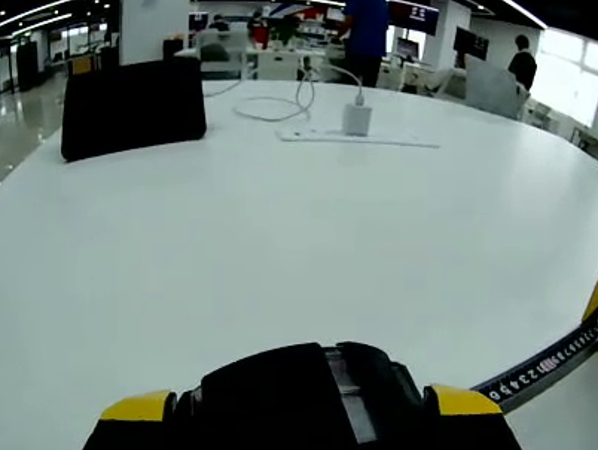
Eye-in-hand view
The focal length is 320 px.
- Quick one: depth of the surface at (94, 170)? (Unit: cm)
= 34.2
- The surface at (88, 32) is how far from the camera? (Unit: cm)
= 384.2
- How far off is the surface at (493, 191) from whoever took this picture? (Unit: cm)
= 40.1
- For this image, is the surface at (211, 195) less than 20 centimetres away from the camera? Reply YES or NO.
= NO
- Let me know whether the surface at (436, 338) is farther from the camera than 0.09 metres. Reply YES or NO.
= YES
